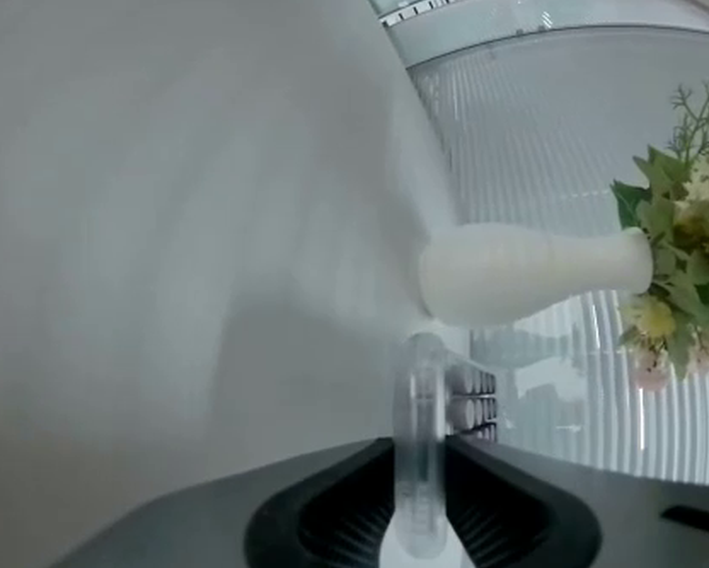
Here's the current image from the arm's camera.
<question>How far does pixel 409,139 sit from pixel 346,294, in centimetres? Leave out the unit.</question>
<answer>24.4</answer>
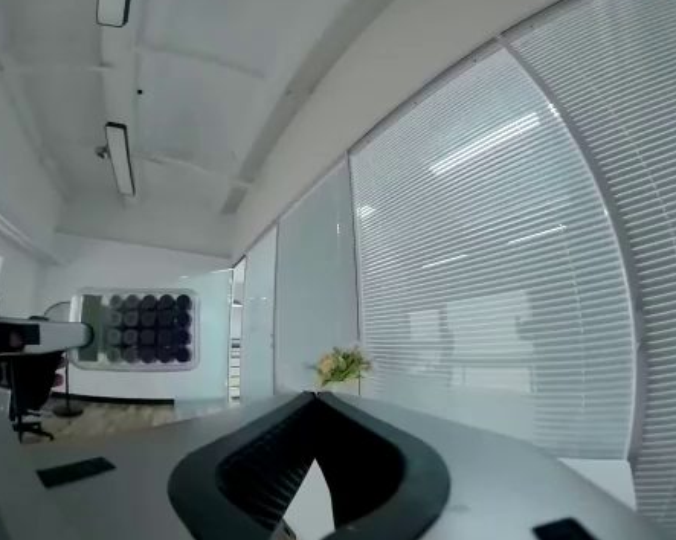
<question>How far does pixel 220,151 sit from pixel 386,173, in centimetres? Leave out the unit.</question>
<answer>217.2</answer>
